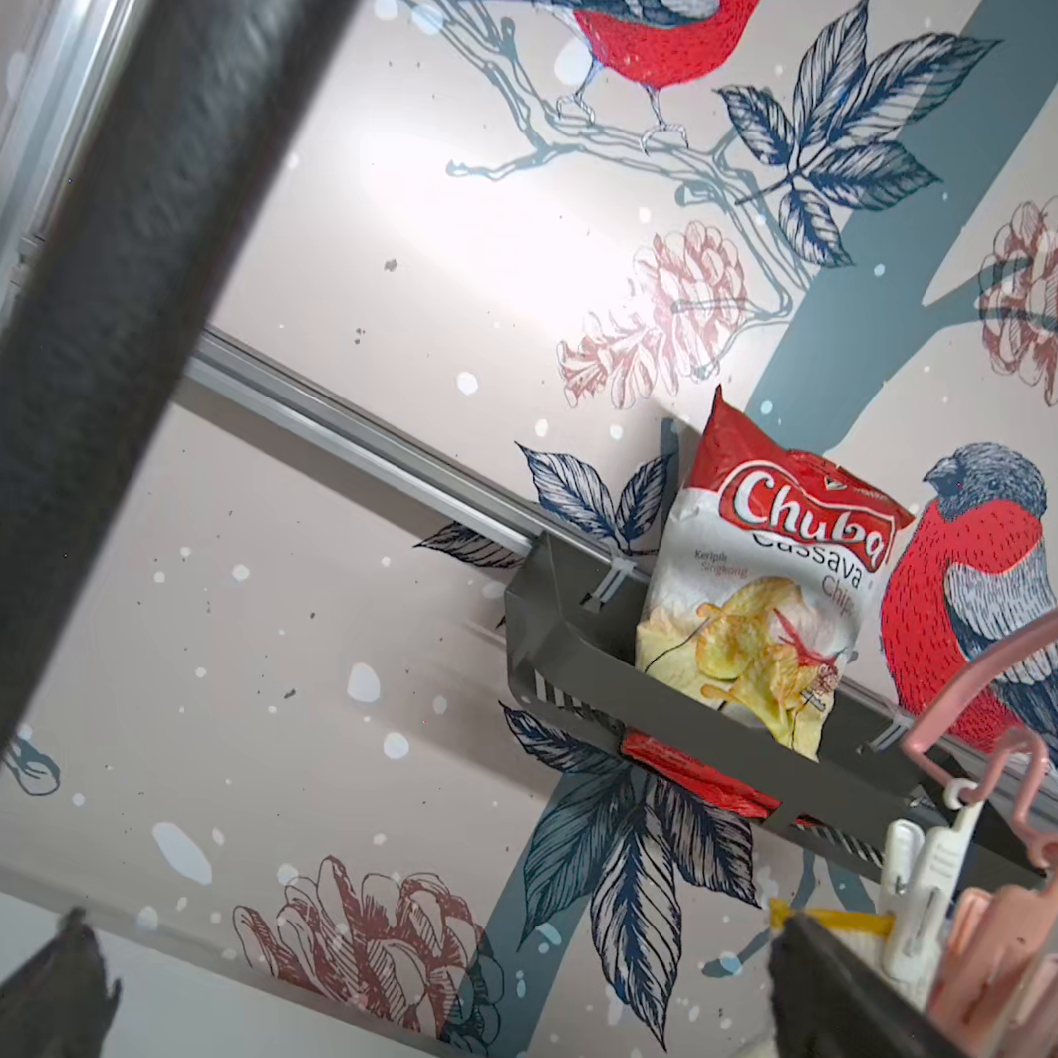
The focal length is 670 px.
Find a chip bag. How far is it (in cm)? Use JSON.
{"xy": [777, 539], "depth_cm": 46.5}
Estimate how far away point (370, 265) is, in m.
0.499
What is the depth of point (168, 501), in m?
0.523
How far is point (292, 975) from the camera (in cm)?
59.7
